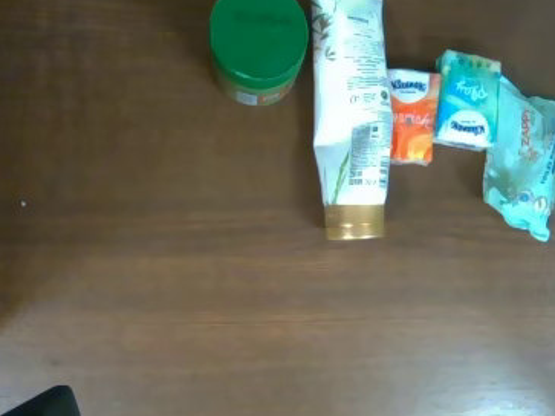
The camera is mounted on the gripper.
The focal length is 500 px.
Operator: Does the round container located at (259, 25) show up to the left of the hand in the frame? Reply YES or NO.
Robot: YES
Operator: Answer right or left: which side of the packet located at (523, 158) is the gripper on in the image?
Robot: left
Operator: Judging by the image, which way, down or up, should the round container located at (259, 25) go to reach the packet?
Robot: down
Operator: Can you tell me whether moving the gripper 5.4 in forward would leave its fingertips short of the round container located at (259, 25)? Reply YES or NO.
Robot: YES
